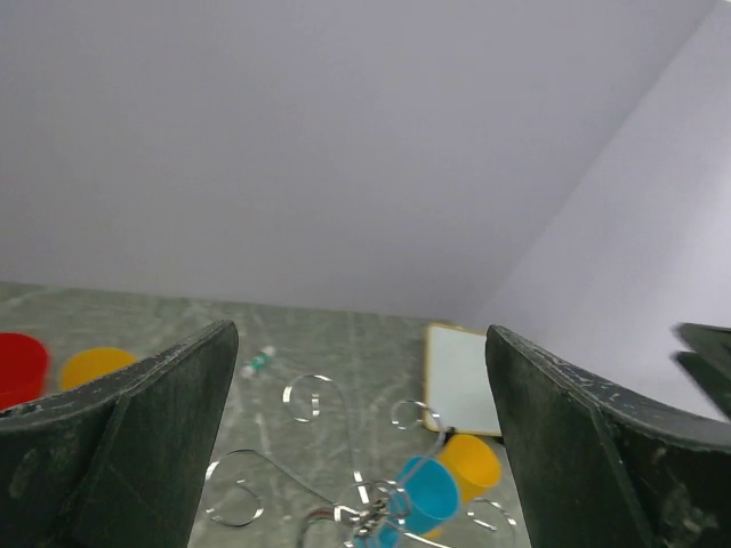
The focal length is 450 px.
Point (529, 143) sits 89 centimetres from the camera.
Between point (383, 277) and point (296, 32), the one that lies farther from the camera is point (383, 277).
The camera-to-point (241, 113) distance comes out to 68 centimetres.
